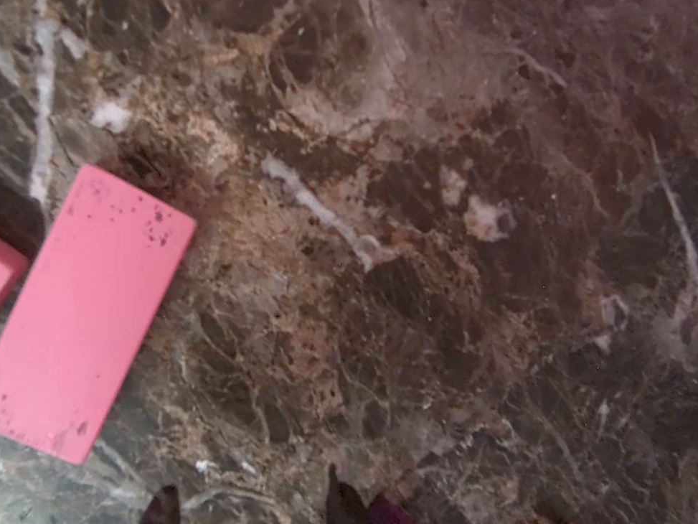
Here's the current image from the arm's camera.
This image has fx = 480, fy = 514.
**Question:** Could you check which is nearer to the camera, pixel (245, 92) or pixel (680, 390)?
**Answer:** pixel (245, 92)

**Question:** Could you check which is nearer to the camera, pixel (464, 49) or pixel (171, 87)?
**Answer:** pixel (171, 87)

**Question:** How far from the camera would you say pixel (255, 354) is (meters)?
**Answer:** 0.134

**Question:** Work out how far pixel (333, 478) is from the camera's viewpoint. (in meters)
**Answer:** 0.148

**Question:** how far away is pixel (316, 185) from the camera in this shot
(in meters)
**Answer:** 0.134

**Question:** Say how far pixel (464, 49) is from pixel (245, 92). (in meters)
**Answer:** 0.065

